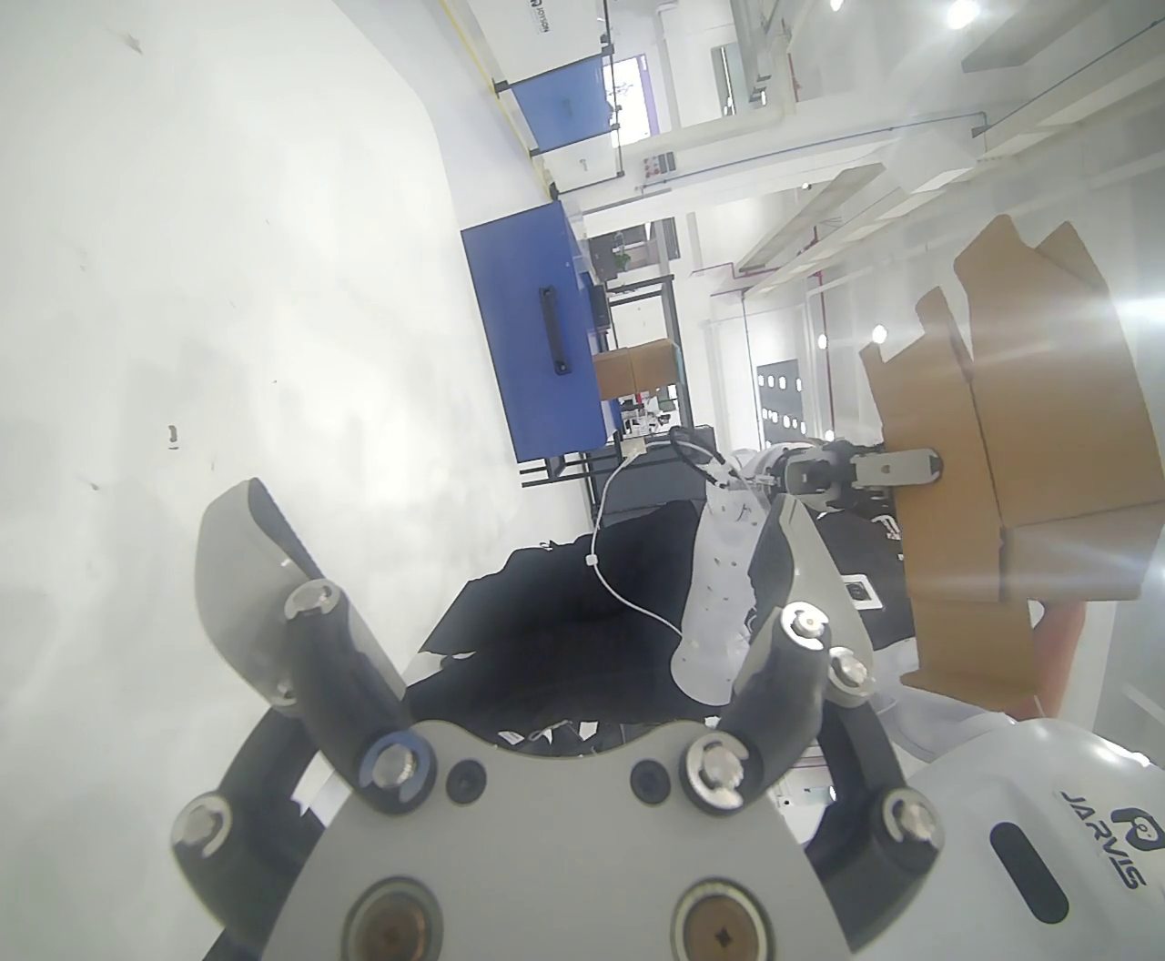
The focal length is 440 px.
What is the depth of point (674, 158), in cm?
532.8
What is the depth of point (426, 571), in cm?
39.5
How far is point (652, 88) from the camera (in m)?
5.120
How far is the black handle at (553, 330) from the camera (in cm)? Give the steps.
True span ≈ 13.7 cm
Edge pixels: (545, 288), (563, 374)
Span in the image = √((563 - 545)² + (374 - 288)²) = 88 px
Distance from the camera = focal length × true span / span in the image = 440 × 13.7 / 88 = 68.5 cm
